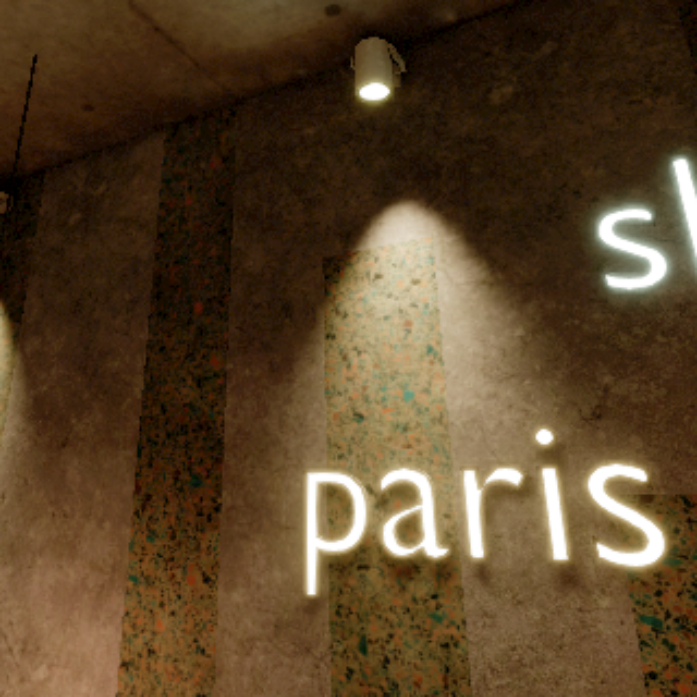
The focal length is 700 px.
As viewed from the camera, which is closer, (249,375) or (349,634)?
(349,634)

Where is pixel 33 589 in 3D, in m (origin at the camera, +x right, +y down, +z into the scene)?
(-1.55, 1.16, 3.41)

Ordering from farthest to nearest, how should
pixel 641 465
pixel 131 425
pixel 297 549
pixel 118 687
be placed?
1. pixel 131 425
2. pixel 118 687
3. pixel 297 549
4. pixel 641 465

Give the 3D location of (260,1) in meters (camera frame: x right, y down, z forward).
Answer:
(-0.38, -1.52, 2.84)

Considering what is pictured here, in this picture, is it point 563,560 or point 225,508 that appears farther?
point 225,508

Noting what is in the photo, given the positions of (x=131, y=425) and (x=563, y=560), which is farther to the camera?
(x=131, y=425)

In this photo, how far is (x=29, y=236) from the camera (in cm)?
408

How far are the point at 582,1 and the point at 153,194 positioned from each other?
227 cm

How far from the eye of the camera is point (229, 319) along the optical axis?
3.28 metres

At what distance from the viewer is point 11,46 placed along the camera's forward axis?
2994 millimetres

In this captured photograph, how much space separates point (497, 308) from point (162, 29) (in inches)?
75.8

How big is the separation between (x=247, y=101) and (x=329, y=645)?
255cm

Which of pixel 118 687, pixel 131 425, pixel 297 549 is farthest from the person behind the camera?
pixel 131 425

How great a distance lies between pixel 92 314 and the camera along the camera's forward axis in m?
3.68

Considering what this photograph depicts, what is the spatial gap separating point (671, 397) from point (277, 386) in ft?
4.77

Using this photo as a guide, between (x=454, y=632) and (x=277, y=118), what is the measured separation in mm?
2363

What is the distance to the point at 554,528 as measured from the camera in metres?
2.52

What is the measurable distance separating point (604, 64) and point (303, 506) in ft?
6.90

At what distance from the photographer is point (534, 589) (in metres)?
2.53

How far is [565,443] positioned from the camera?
102 inches

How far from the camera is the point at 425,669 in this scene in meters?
2.61

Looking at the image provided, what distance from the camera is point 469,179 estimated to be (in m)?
2.93

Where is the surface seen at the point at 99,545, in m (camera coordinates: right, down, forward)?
(-1.18, 0.91, 3.30)
